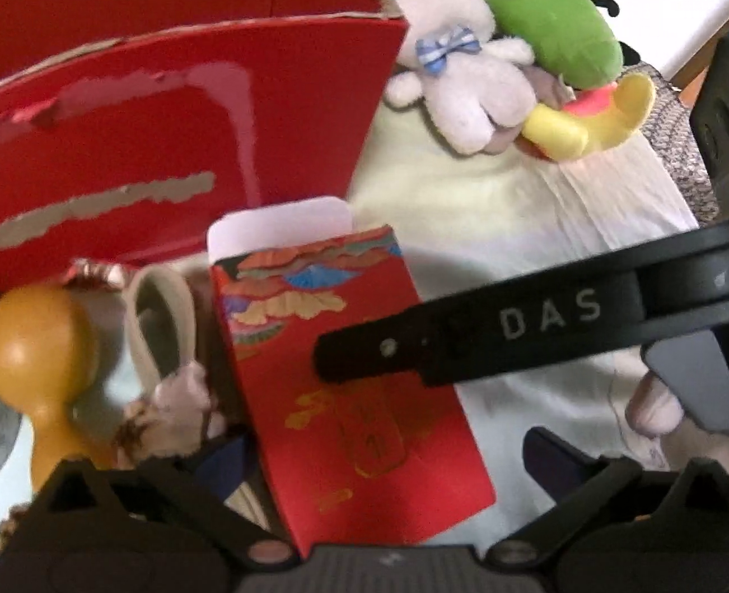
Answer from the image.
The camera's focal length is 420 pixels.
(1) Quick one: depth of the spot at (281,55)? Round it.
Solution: 12 centimetres
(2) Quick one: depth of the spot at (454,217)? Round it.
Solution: 24 centimetres
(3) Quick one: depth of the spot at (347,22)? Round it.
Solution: 11 centimetres
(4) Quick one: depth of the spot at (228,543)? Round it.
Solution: 6 centimetres
